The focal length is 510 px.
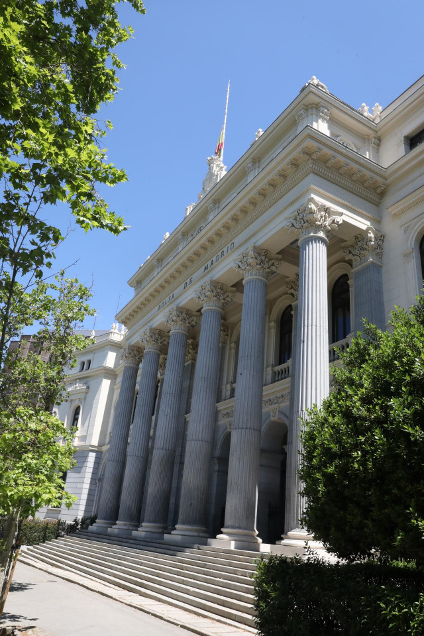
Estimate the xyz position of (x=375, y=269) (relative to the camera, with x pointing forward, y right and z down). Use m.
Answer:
(16.44, 5.28, -1.55)

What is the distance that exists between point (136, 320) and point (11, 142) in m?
23.4

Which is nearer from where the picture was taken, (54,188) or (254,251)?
(54,188)

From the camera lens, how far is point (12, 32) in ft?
21.7

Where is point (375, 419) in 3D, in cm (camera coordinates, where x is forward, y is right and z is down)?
(702, 226, 141)

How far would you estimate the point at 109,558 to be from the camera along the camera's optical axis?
707 inches

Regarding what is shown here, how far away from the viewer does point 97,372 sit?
41.8 meters

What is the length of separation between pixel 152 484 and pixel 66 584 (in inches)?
302

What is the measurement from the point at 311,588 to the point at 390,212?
1343 cm

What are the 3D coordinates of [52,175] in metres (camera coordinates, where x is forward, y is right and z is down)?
(7.29, -2.29, -2.04)

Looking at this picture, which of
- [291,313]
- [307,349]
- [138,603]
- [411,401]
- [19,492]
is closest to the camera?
[411,401]

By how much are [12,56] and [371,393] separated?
22.3 feet

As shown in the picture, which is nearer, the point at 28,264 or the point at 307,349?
the point at 28,264

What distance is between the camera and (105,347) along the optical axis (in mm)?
42562

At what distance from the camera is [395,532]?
598 cm

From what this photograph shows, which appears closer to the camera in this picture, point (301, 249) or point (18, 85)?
point (18, 85)

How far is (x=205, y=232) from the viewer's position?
21.7 metres

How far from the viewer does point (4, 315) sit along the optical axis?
679 cm

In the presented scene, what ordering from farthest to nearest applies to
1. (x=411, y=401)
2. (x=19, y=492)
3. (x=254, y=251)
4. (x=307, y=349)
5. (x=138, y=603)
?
(x=254, y=251), (x=307, y=349), (x=138, y=603), (x=19, y=492), (x=411, y=401)

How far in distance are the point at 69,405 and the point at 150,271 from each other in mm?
18154

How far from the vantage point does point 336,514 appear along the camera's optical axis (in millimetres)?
6980

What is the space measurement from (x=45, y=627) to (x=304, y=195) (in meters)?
13.3

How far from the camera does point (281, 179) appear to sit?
17484 mm
